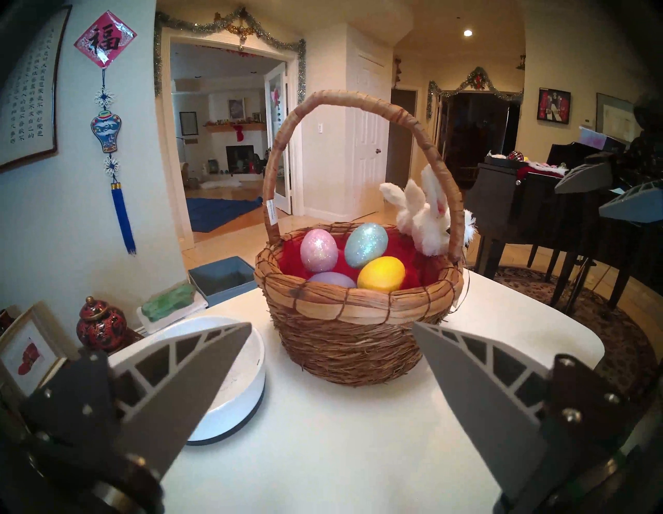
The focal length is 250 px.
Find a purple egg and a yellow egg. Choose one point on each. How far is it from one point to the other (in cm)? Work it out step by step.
Purple egg: pixel (331, 280), depth ~ 23.9 cm
Yellow egg: pixel (381, 275), depth ~ 23.0 cm
Difference across the image ~ 4.6 cm
Depth difference = 23.9 - 23.0 = 0.9 cm
Distance = sqrt(difference across the image**2 + depth difference**2) = sqrt(4.6**2 + 0.9**2) = 4.7 cm
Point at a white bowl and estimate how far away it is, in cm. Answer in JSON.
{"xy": [237, 376], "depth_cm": 26.1}
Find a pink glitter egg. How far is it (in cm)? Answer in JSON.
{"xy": [318, 250], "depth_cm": 25.6}
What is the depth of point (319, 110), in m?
2.955
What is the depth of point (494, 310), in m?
0.388
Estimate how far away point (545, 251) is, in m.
2.490
